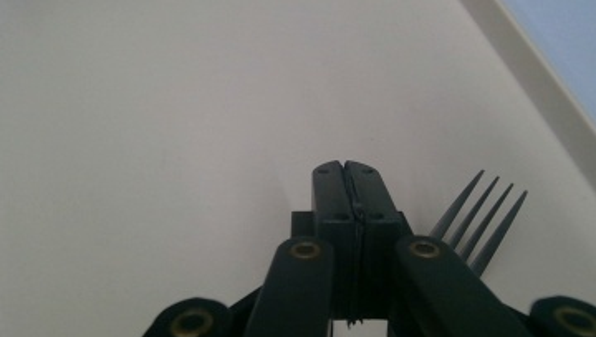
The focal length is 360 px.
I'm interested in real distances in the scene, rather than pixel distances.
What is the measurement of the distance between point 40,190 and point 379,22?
18.2 centimetres

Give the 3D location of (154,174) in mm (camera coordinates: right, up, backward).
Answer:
(-65, -3, -167)

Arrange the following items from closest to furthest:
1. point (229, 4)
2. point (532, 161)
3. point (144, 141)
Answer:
1. point (532, 161)
2. point (144, 141)
3. point (229, 4)

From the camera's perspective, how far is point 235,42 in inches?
7.31

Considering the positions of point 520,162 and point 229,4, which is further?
point 229,4

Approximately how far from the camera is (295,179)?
0.16 metres

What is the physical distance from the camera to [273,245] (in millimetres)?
151

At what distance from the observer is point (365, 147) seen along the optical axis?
0.523 feet

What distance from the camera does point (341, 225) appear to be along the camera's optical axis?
0.08m

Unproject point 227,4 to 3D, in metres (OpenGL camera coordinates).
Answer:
(-0.038, 0.089, -0.194)

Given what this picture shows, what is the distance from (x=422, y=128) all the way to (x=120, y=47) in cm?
16.1

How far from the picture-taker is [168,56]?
0.614ft

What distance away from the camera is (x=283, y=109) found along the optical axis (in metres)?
0.17

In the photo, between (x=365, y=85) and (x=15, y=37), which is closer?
(x=365, y=85)

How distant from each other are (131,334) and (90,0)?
0.18m

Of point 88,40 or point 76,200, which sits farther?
point 88,40

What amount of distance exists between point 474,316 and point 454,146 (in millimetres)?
115

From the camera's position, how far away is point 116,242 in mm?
159

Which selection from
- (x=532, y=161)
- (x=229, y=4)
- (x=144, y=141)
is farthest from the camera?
(x=229, y=4)

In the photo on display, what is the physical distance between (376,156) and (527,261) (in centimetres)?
7.2

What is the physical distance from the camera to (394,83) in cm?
16.7

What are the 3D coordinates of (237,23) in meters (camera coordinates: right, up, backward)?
(-0.031, 0.076, -0.189)

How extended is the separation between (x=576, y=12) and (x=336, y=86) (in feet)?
0.41
